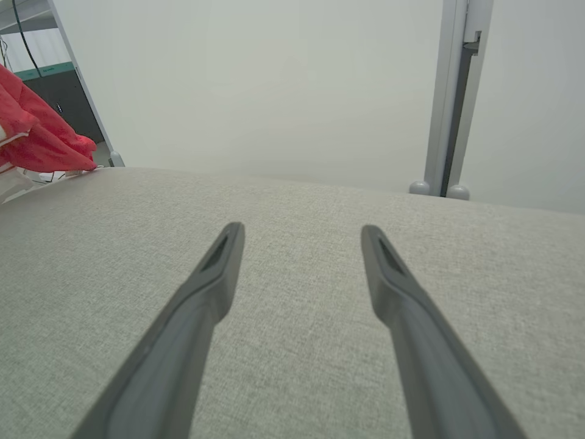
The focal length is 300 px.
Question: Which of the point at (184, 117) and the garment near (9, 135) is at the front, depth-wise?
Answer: The garment near (9, 135) is closest.

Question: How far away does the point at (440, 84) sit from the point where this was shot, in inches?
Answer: 19.1 in from the camera.

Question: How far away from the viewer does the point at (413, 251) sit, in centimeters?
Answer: Roughly 22.8 cm.

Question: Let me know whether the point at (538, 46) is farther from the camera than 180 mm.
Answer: yes

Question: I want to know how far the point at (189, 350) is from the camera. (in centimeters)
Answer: Roughly 6.6 cm from the viewpoint.

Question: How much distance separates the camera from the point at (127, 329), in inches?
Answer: Around 7.7 in.

